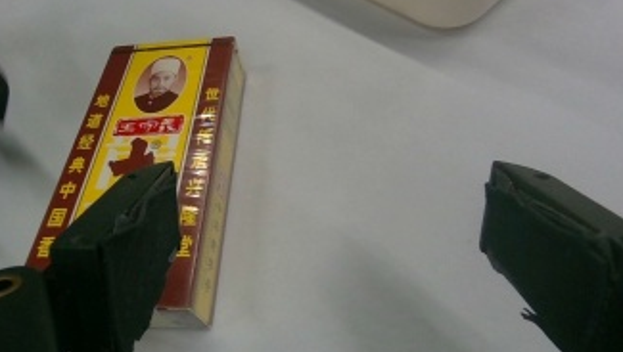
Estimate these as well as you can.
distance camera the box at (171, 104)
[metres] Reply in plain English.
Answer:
Somewhere near 0.163 metres.
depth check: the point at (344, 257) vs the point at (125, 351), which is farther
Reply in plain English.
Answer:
Farther: the point at (344, 257)
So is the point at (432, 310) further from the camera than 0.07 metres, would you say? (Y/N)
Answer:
Y
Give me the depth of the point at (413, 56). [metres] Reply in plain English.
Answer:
The point at (413, 56) sits about 0.201 metres away.
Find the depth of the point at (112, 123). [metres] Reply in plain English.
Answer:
Approximately 0.161 metres.
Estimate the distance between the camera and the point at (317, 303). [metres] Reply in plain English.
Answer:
I'd estimate 0.143 metres.
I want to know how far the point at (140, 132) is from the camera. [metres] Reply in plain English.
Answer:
I'd say 0.157 metres.
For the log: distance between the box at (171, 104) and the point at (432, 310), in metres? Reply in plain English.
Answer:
Close to 0.122 metres.
